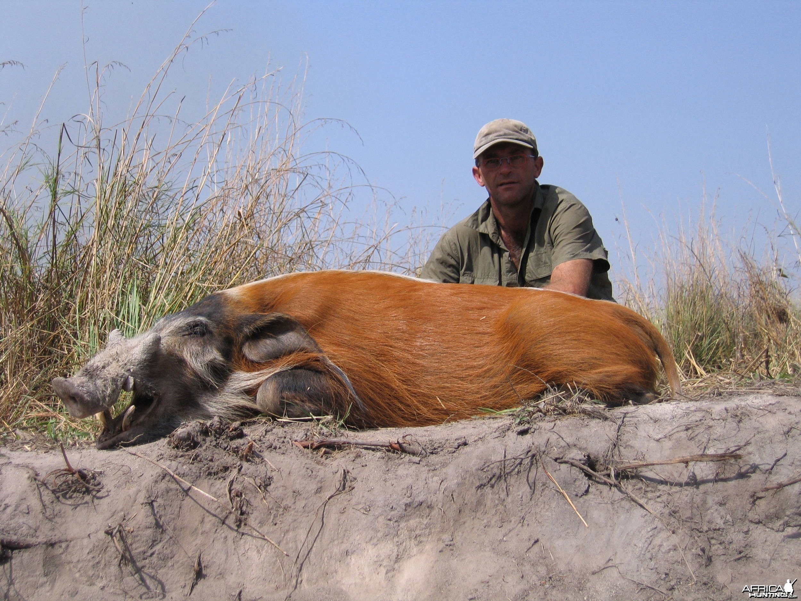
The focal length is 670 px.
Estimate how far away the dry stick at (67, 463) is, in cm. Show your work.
Endpoints: (59, 444), (76, 474)
True size ≈ 12.9 cm
Size in the image = √((76 − 59)² + (474 − 444)²) = 34 px
Depth = focal length × true size ÷ size in the image = 670 × 12.9 ÷ 34 = 254.2 cm
